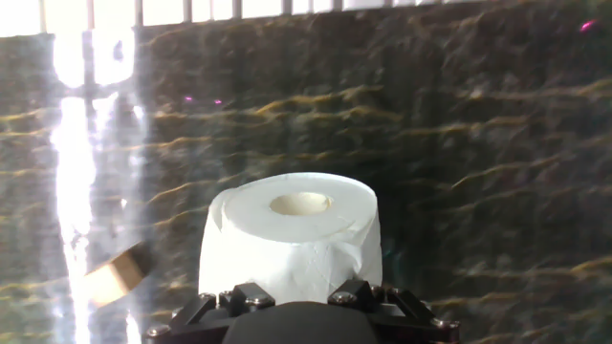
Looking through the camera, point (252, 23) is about 14in away.
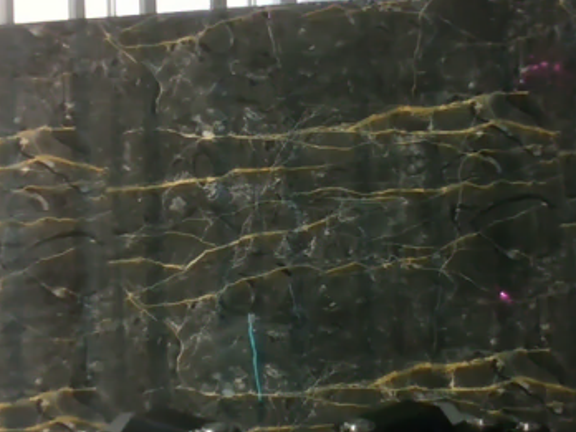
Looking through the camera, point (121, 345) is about 17in away.
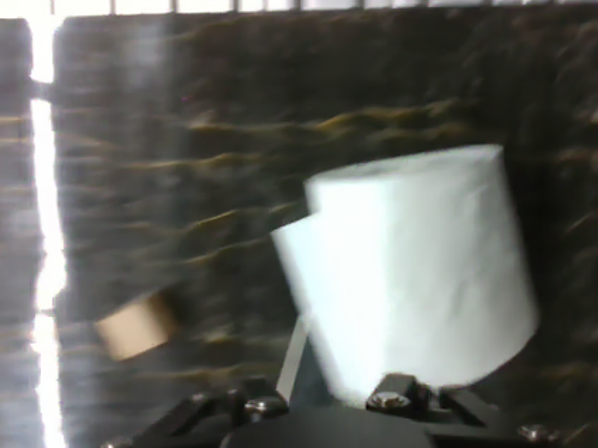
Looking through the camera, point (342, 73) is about 16in away.
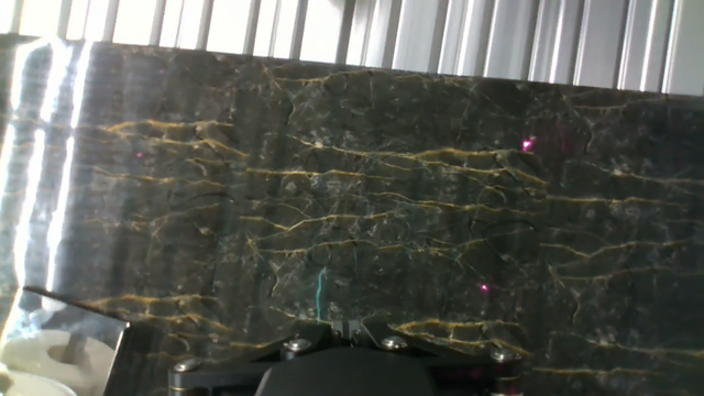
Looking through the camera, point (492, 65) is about 17in away.
